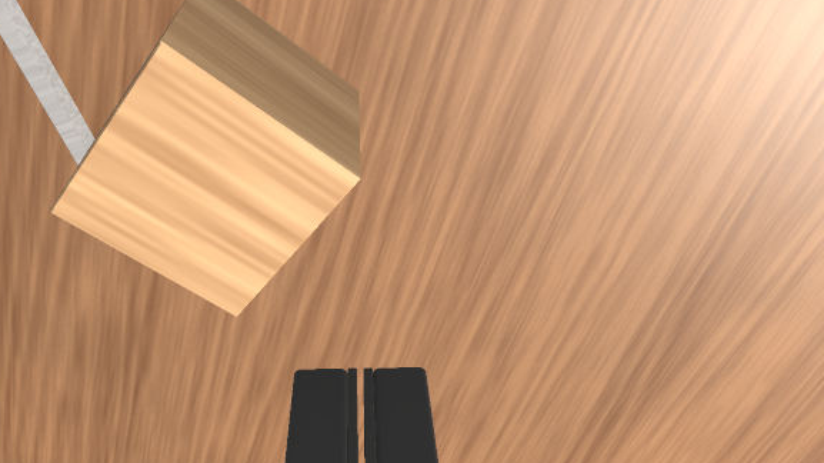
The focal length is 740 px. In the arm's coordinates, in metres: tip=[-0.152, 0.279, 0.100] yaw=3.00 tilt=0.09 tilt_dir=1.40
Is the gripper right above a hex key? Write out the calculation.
Hex key: pixel (13, 27)
Spot straight below the gripper: (358, 223)
Gap right in the image ≈ -0.064 m
Gap up in the image ≈ 0.047 m
Image right, in the arm's axes = (cos(yaw), sin(yaw)) = (cos(3.00), sin(3.00)) = (-0.990, 0.141)
Image up, in the arm's axes = (-sin(yaw), cos(yaw)) = (-0.141, -0.990)
Move = gap right · image right + gap up · image up = -0.064 · (-0.990, 0.141) + 0.047 · (-0.141, -0.990) = (0.057, -0.056) m
New position = tip + move = (-0.152, 0.279) + (0.057, -0.056) = (-0.095, 0.223) m
Distance to move = √(0.057² + (-0.056)²) = 0.080 m
Lined up (within 0.02 m)? 0.080 ≥ 0.02, so no
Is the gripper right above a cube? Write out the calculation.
Cube: pixel (219, 153)
Spot straight below the gripper: (358, 223)
Gap right in the image ≈ -0.022 m
Gap up in the image ≈ 0.037 m
Image right, in the arm's axes = (cos(yaw), sin(yaw)) = (cos(3.00), sin(3.00)) = (-0.990, 0.141)
Image up, in the arm's axes = (-sin(yaw), cos(yaw)) = (-0.141, -0.990)
Move = gap right · image right + gap up · image up = -0.022 · (-0.990, 0.141) + 0.037 · (-0.141, -0.990) = (0.017, -0.040) m
New position = tip + move = (-0.152, 0.279) + (0.017, -0.040) = (-0.135, 0.239) m
Distance to move = √(0.017² + (-0.040)²) = 0.043 m
Lined up (within 0.02 m)? 0.043 ≥ 0.02, so no
